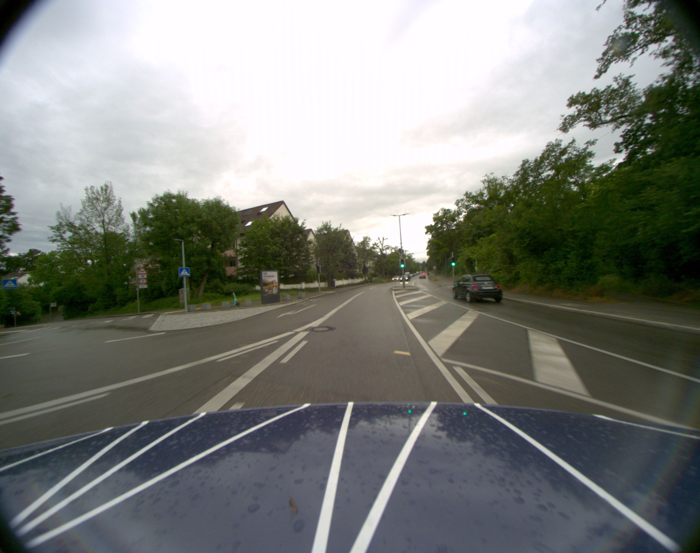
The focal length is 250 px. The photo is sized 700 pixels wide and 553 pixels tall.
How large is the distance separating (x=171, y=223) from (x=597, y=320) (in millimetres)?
28022

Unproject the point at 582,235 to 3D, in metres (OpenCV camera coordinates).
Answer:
(10.53, -1.97, 11.21)

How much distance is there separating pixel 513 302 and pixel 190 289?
2597 centimetres

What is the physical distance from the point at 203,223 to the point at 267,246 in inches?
256

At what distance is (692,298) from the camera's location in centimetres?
984

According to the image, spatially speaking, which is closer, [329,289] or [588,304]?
[588,304]

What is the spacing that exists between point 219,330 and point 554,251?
17328 mm

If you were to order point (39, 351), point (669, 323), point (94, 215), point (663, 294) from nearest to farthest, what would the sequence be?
point (669, 323)
point (39, 351)
point (663, 294)
point (94, 215)

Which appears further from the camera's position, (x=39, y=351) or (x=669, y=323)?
(x=39, y=351)

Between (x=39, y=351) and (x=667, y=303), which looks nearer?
(x=39, y=351)

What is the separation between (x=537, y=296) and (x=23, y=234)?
114 ft

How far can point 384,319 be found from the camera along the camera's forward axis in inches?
373

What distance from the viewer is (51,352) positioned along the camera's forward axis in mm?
7466

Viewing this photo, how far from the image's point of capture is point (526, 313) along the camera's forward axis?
9689 mm

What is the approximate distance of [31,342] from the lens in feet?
31.6

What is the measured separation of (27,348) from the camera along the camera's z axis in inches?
333

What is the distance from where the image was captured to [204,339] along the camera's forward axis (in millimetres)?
7728

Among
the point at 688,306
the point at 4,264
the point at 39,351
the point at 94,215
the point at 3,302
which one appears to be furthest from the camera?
the point at 94,215

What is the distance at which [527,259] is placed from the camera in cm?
1753

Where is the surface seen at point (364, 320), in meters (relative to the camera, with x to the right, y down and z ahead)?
(0.49, 1.56, 9.33)

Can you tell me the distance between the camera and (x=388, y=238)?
62067 mm

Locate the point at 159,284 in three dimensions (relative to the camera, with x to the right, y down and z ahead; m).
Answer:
(-20.83, 0.55, 26.72)

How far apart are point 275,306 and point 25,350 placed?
10.6 meters
